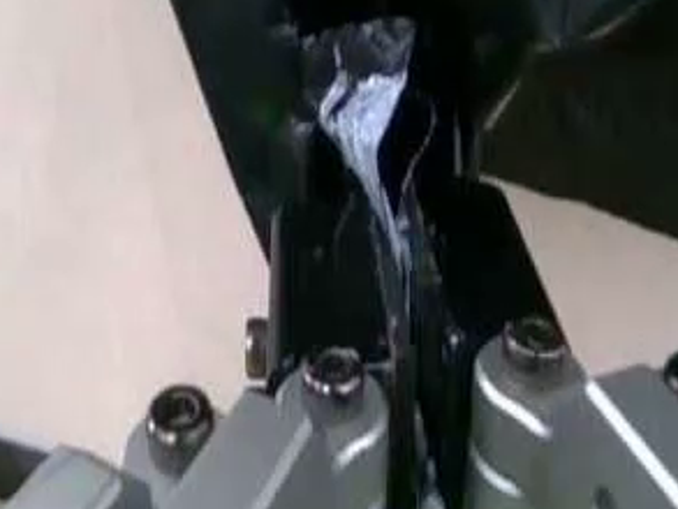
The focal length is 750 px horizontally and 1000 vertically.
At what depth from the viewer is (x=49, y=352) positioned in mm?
510

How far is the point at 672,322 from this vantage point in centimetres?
34.3

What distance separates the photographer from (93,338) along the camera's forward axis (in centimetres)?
48.6

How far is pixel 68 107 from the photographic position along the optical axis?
395 millimetres

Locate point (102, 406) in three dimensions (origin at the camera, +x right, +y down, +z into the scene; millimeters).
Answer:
(-165, 78, 519)

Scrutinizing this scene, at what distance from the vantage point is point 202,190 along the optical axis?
0.394m

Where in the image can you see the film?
(362,102)

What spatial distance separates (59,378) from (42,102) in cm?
17.9

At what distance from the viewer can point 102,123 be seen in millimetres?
392

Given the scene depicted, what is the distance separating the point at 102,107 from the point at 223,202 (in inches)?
2.93

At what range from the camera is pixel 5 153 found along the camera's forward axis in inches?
16.92

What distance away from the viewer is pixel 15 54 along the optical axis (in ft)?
1.276

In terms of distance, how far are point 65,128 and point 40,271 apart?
0.100 metres

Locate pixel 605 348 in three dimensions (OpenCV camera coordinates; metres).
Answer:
(0.123, 0.032, 0.361)
